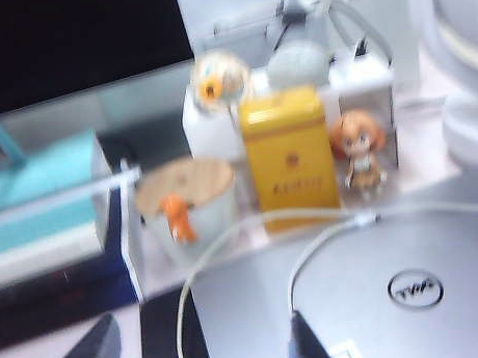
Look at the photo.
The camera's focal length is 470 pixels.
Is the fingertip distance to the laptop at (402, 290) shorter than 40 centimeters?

Yep.

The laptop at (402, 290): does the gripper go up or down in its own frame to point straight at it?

Down.

